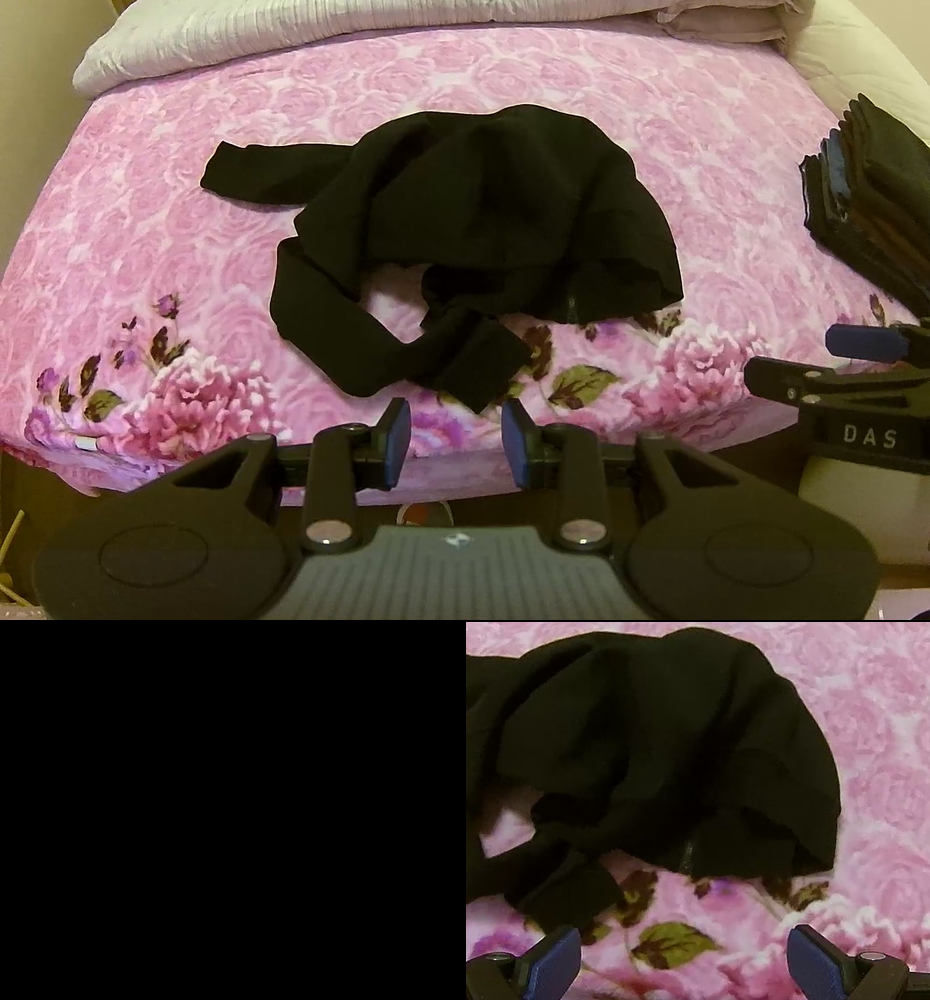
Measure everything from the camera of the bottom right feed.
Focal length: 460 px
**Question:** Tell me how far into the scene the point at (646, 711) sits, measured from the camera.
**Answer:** Approximately 43.5 centimetres.

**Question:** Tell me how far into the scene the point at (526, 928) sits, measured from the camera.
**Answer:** Approximately 44.7 centimetres.

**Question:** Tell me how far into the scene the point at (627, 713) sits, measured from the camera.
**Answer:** Approximately 44.2 centimetres.

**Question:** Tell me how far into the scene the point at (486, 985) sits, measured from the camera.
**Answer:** Approximately 7.8 centimetres.

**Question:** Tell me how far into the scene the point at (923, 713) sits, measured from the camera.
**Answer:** Approximately 57.1 centimetres.

